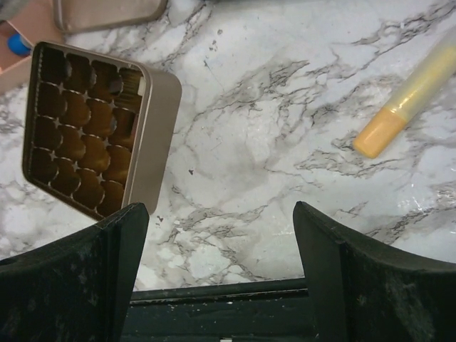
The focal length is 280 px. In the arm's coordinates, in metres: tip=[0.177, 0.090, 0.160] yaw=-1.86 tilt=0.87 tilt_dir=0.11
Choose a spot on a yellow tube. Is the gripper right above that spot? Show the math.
Yellow tube: at (431, 74)
Spot straight below the gripper: (287, 179)
Offset right in the picture ≈ 0.117 m
Offset up in the picture ≈ 0.087 m
Picture right, in the arm's axes = (cos(yaw), sin(yaw)) = (cos(-1.86), sin(-1.86)) = (-0.285, -0.958)
Picture up, in the arm's axes = (-sin(yaw), cos(yaw)) = (0.958, -0.285)
Move = offset right * picture right + offset up * picture up = 0.117 * (-0.285, -0.958) + 0.087 * (0.958, -0.285) = (0.050, -0.137) m
Goal = tip + move = (0.177, 0.090) + (0.050, -0.137) = (0.227, -0.047) m
Distance to move = sqrt(0.050^2 + (-0.137)^2) = 0.146 m
Lined up (within 0.02 m)? 0.146 >= 0.02, so no
